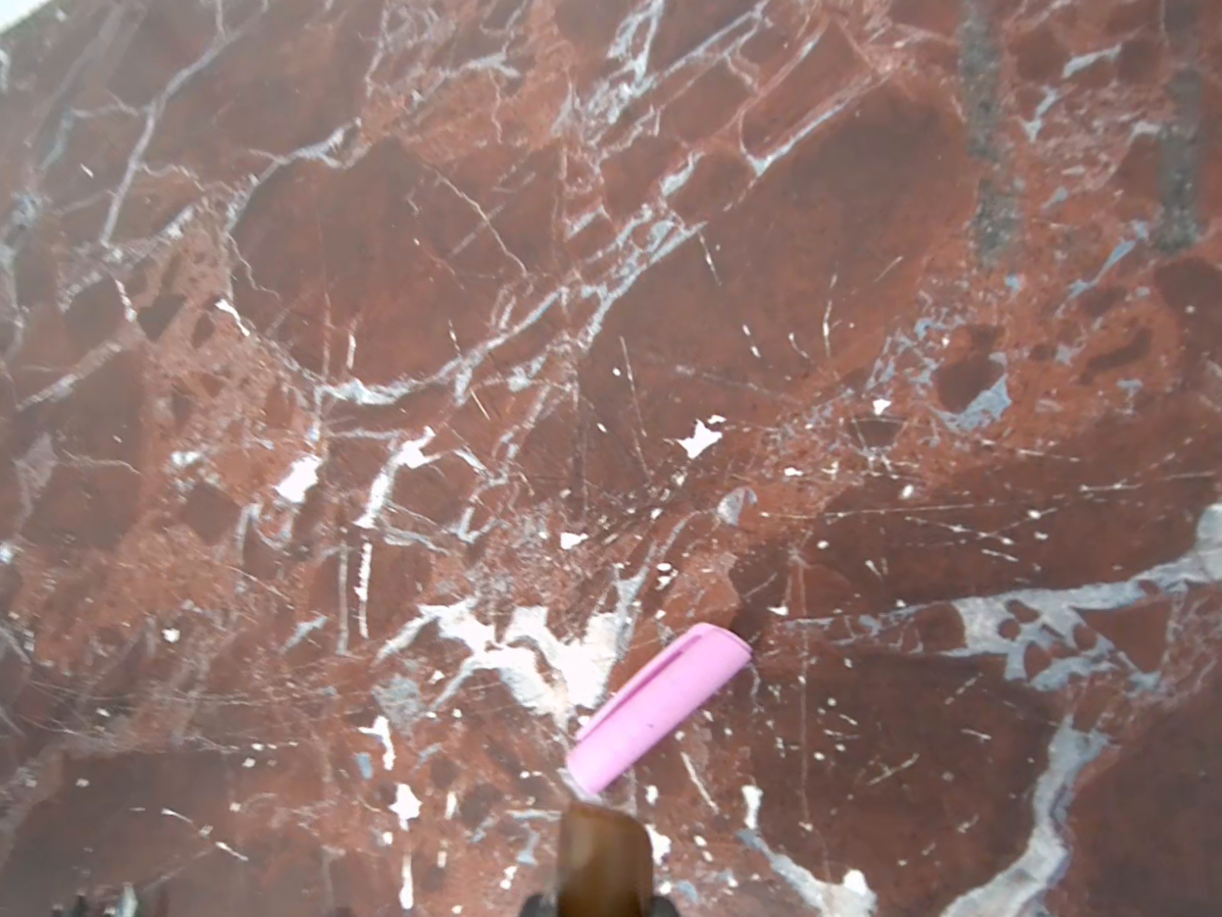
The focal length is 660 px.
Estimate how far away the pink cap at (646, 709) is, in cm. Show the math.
Real span ≈ 6.0 cm
Endpoints: (565, 782), (732, 633)
Span in pixels = sqrt((732 - 565)^2 + (782 - 633)^2) = 224 px
Distance = focal length * real span / span in pixels = 660 * 6.0 / 224 = 17.7 cm
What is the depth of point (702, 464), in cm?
20.3
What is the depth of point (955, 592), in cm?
17.2
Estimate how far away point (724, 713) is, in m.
0.185
